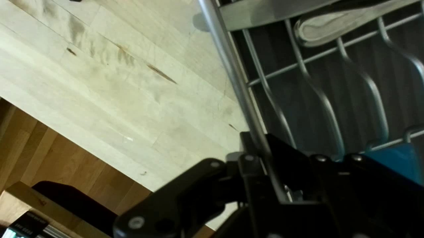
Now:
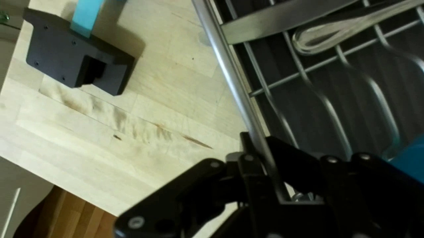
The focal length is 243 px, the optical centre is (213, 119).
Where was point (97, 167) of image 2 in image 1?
[45, 81]
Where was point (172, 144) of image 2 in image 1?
[133, 71]
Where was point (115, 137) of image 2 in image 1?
[69, 51]
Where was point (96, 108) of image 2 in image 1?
[47, 12]
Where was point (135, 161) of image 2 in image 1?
[90, 82]
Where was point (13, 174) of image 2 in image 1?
out of view
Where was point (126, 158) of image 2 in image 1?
[79, 76]
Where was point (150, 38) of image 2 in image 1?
out of view
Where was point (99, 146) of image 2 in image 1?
[48, 58]
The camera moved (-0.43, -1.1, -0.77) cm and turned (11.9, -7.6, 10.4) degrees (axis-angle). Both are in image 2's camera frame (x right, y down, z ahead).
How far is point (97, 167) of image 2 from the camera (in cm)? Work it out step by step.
Match in image 1: (45, 81)
Lens distortion: small
Corrected for the turn = (45, 81) rotated by (-11.9, 7.6, -10.4) degrees = (89, 158)
Parallax in y = 158 - 167 = -9 px, too small to triangulate
Depth ≈ 27.1 cm
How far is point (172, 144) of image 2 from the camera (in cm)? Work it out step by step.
Match in image 1: (133, 71)
Lens distortion: small
Corrected for the turn = (133, 71) rotated by (-11.9, 7.6, -10.4) degrees = (166, 134)
Parallax in y = 134 - 144 = -10 px
Pixels from centre = 134 - 119 = 15 px
Depth = (focal length × move down - pixels from centre × move ahead) / parallax = (243 × (-1.1) - 15 × (-0.77)) / (-10) = (-267.3 - (-11.55)) / (-10) = -255.75 / (-10) = 25.6 cm
